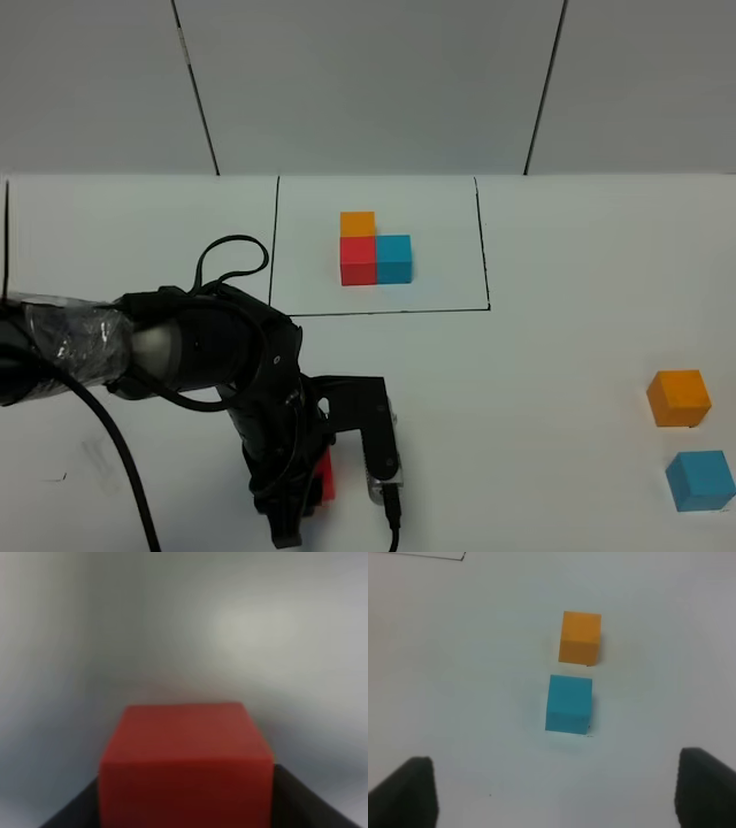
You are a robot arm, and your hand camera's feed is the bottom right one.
To be in line with the orange cube @ (579, 637), the fingertips should slide 1.9 inches right.
In the pointing direction, the distance still to close between the jaws and the orange cube @ (579, 637) is 11.6 inches.
